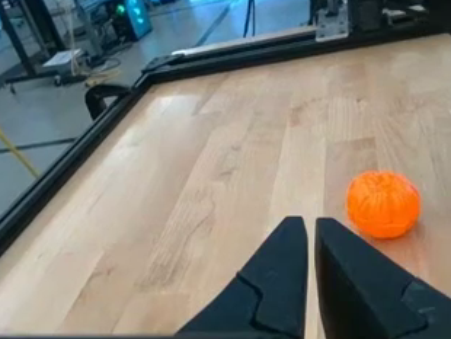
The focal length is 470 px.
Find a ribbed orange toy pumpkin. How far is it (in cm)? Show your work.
Location: (384, 198)
Opposite edges: (346, 204), (421, 204)
Apparent size = 421 - 346 = 75 px
Real size ≈ 5.1 cm
Depth = focal length * real size / apparent size = 470 * 5.1 / 75 = 32.0 cm
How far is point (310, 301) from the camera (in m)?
0.311
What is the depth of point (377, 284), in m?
0.072
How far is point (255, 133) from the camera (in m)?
0.548
